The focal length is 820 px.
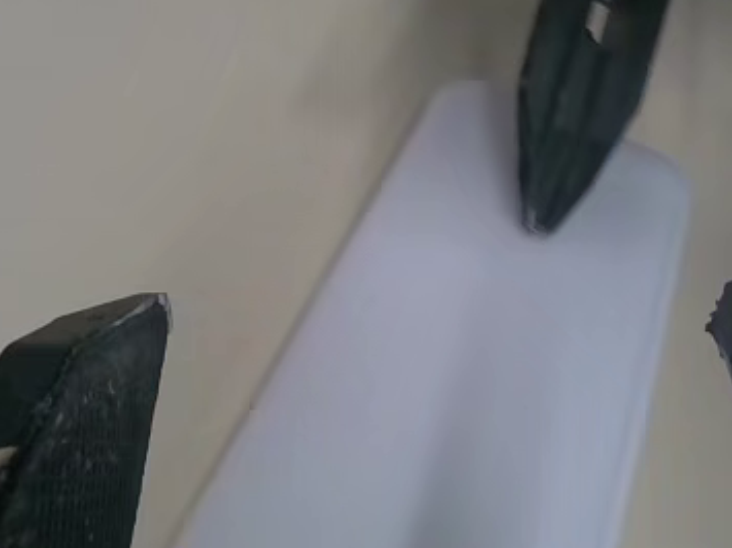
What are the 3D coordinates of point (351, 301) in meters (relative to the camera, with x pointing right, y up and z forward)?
(-0.004, -0.007, 0.222)

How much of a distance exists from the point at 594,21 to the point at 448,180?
0.218ft

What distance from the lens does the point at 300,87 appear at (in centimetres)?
27.5

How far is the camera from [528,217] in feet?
0.79

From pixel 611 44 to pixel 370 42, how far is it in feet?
0.35

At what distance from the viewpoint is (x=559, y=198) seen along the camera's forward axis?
0.22 m

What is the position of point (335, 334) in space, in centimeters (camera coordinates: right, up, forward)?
(-0.8, -1.6, 21.7)

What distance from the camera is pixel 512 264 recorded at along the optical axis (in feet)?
0.79

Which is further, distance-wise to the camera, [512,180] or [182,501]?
[512,180]

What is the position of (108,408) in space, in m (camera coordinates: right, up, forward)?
(-0.026, -0.013, 0.082)

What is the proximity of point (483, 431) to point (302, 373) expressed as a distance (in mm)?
49

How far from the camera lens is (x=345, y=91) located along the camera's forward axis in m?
0.28

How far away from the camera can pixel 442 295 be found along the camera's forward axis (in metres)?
0.23

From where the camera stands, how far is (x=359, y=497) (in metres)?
0.20

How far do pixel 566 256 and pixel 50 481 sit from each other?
199mm

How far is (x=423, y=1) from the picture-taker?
0.31 metres

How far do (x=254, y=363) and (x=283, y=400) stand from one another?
0.57 inches

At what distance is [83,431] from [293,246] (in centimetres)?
16.3

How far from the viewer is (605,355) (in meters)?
0.23

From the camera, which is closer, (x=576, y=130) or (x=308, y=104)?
(x=576, y=130)
